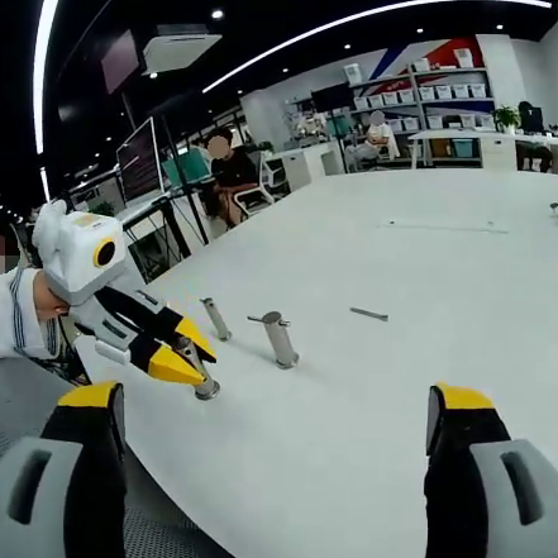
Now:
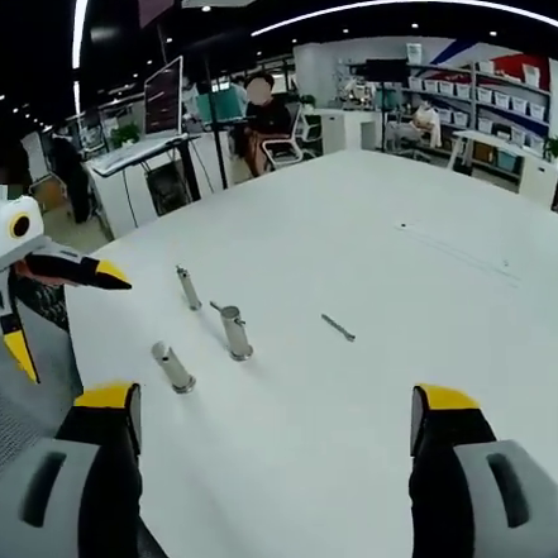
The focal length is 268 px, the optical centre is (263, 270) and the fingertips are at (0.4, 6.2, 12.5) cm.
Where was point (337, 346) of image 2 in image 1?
[374, 330]
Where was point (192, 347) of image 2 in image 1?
[240, 368]
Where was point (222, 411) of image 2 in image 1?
[288, 417]
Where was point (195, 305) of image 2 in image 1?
[226, 336]
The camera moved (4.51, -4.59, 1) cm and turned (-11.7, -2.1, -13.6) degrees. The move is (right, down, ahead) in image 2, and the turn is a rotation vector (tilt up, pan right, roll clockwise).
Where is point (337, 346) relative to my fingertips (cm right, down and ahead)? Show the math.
Match in image 1: (374, 330)
Lens distortion: small
With the camera's turn undone = (374, 330) rotated by (11.7, 2.1, 13.6) degrees = (371, 300)
Disparity in y = 300 - 346 = -46 px
Pixels from centre = 300 - 270 = 30 px
Depth = (focal length × move down - pixels from centre × move ahead) / disparity = (268 × (-4.59) - 30 × 1) / (-46) = (-1230.12 - 30) / (-46) = -1260.12 / (-46) = 27.4 cm
Right of the camera ≈ 8.1 cm
Down from the camera ≈ 8.2 cm
From the fingertips = (right, down, depth) - fingertips = (8.1, 8.2, 27.4) - (0.4, 6.2, 12.5) = (7.7, 2.0, 14.9) cm
Is that point where the fingertips would close? no
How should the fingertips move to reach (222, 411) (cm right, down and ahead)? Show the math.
Match in image 1: (288, 417)
Lens distortion: significant, but it mostly cancels in the depth
With the camera's turn undone = (288, 417) rotated by (11.7, 2.1, 13.6) degrees = (269, 355)
Disparity in y = 355 - 411 = -56 px
Pixels from centre = 355 - 270 = 85 px
Depth = (focal length × move down - pixels from centre × move ahead) / disparity = (268 × (-4.59) - 85 × 1) / (-56) = (-1230.12 - 85) / (-56) = -1315.12 / (-56) = 23.5 cm
Right of the camera ≈ -4.1 cm
Down from the camera ≈ 13.9 cm
From the fingertips = (right, down, depth) - fingertips = (-4.1, 13.9, 23.5) - (0.4, 6.2, 12.5) = (-4.5, 7.7, 11.0) cm
Is that point where the fingertips would close? no
